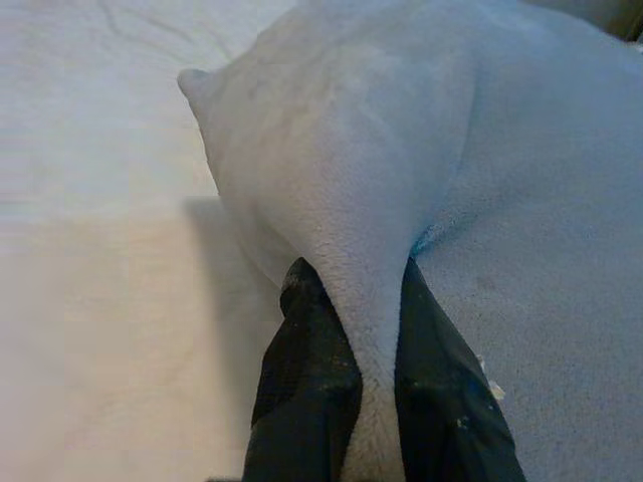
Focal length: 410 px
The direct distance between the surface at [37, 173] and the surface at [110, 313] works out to 178 mm.
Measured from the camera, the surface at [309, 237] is 71 mm away.
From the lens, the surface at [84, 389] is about 245 mm away.
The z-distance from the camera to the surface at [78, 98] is 458 mm.
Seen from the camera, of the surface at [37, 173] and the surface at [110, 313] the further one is the surface at [37, 173].
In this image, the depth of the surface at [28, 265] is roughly 297 mm.
